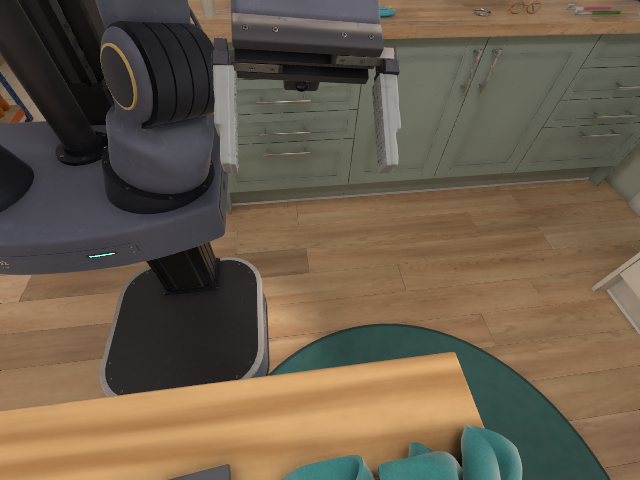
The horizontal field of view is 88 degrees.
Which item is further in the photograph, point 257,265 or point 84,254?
point 257,265

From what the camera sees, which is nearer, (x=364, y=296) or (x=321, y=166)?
(x=364, y=296)

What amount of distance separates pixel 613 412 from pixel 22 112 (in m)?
3.334

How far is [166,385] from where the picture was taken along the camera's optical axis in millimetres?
939

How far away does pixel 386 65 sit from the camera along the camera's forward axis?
0.838ft

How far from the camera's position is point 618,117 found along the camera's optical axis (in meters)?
1.470

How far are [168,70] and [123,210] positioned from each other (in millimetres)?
230

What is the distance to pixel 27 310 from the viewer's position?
133.0 cm

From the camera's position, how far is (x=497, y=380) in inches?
47.80

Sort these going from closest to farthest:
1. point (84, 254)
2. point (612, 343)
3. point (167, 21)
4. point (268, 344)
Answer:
point (167, 21) < point (84, 254) < point (268, 344) < point (612, 343)

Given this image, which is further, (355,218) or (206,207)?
(355,218)

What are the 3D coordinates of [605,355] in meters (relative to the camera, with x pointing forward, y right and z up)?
(1.291, 1.119, -0.453)

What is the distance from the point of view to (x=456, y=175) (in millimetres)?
1681

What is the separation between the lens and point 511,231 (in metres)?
1.672

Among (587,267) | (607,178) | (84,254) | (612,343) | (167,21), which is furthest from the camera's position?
(607,178)

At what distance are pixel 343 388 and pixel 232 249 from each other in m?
1.210

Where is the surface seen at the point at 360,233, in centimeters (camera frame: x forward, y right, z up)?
(163.3, 20.1, 3.2)

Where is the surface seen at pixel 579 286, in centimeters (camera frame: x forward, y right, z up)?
(148.3, 116.9, -20.9)

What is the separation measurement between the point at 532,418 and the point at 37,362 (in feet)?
5.842

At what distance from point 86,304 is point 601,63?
2.283 m

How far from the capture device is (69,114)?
509 millimetres

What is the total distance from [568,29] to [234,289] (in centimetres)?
146.1

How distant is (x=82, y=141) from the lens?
543 mm
